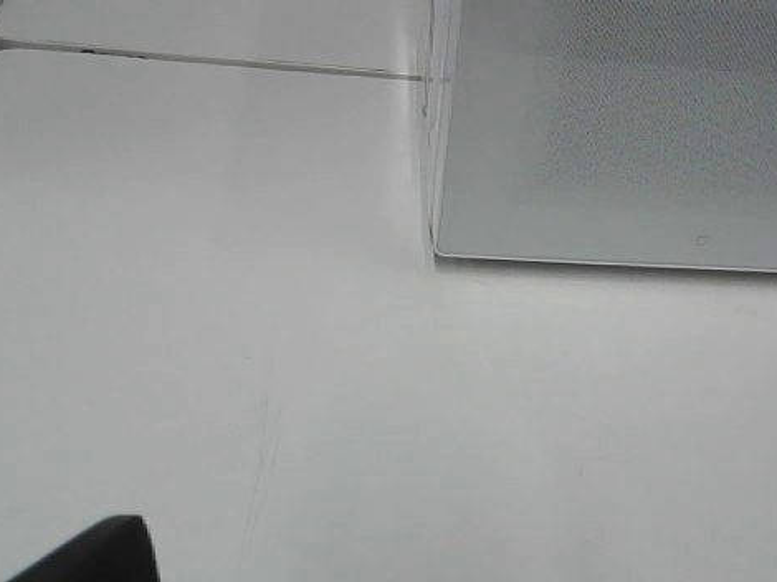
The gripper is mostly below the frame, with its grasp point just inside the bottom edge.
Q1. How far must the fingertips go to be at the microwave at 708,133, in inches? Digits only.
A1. 13.5

